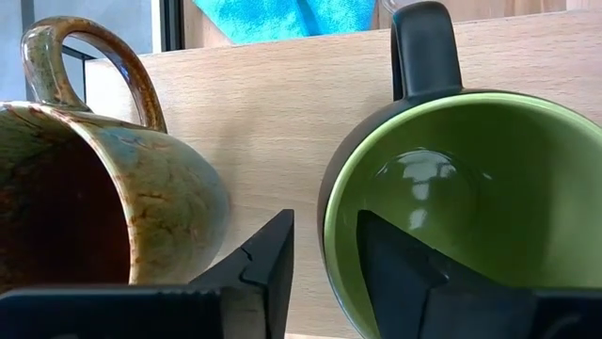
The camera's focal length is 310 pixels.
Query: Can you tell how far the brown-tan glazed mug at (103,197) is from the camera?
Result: 18 cm
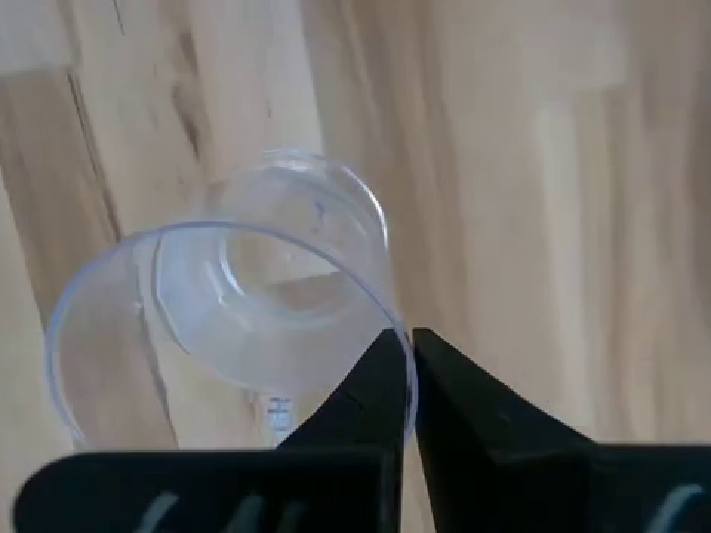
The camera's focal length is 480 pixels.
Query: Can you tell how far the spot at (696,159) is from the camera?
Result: 20 cm
